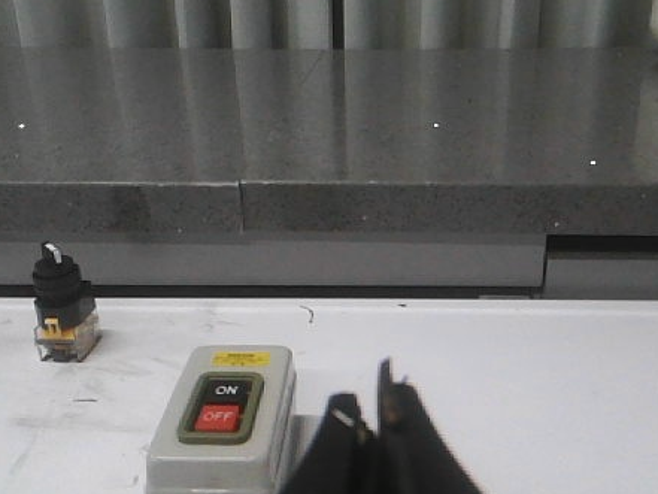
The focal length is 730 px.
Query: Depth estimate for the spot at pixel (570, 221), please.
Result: Approximately 51.4 centimeters.
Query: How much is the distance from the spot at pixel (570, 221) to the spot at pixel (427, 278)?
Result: approx 11.5 centimeters
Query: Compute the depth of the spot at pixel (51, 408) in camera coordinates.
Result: About 44.7 centimeters from the camera.
